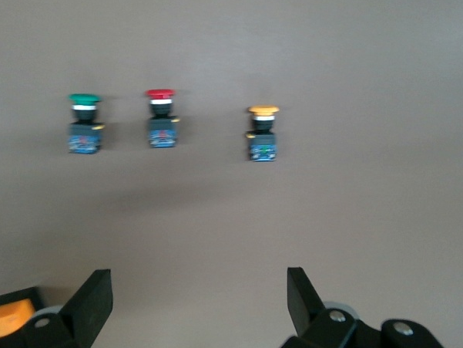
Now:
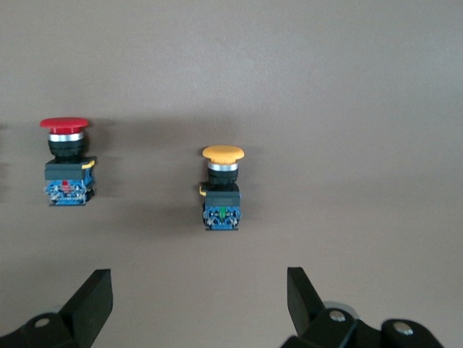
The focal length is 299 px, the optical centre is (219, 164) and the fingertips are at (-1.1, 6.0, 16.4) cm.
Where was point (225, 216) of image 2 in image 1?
[266, 151]
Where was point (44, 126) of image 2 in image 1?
[145, 96]
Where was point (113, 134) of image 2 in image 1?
[189, 100]
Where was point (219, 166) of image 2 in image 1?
[261, 117]
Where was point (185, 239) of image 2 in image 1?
[236, 171]
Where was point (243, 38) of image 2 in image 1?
[273, 31]
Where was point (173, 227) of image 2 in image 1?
[229, 162]
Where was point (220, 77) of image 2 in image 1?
[259, 58]
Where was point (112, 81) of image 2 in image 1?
[189, 64]
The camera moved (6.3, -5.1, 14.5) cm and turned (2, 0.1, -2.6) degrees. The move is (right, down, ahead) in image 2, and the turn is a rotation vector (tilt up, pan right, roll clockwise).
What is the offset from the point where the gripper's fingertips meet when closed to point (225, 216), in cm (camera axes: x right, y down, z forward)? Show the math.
Same point in image 1: (266, 151)
Lens distortion: small
With the camera's turn undone = (266, 151) rotated by (-2, -0.1, 2.6) degrees = (266, 164)
Parallax in y = 164 - 216 = -52 px
Pixels from centre = 164 - 164 = 0 px
Depth = (focal length * move down - pixels from centre * move ahead) / parallax = (299 * (-5.1) - 0 * 14.5) / (-52) = (-1524.9 - 0) / (-52) = -1524.9 / (-52) = 29.3 cm
Right of the camera = (x - centre x) * depth / focal length = (225 - 219) * 29.3 / 299 = 0.6 cm
Down from the camera = (y - centre y) * depth / focal length = (216 - 164) * 29.3 / 299 = 5.1 cm
Offset = (right, down, depth) - fingertips = (0.6, 5.1, 29.3) - (-1.1, 6.0, 16.4) = (1.7, -0.9, 12.9) cm
Between the fingers? no
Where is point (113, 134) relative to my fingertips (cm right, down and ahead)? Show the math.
Same point in image 1: (189, 100)
Lens distortion: small
With the camera's turn undone = (189, 100) rotated by (-2, -0.1, 2.6) degrees = (191, 110)
Parallax in x = 191 - 113 = 78 px
Pixels from centre = 191 - 219 = -28 px
Depth = (focal length * move right - pixels from centre * move ahead) / parallax = (299 * 6.3 - (-28) * 14.5) / 78 = (1883.7 - (-406)) / 78 = 2289.7 / 78 = 29.4 cm
Right of the camera = (x - centre x) * depth / focal length = (113 - 219) * 29.4 / 299 = -10.4 cm
Down from the camera = (y - centre y) * depth / focal length = (134 - 164) * 29.4 / 299 = -2.9 cm
Offset = (right, down, depth) - fingertips = (-10.4, -2.9, 29.4) - (-1.1, 6.0, 16.4) = (-9.3, -8.9, 13.0) cm
Between the fingers? no
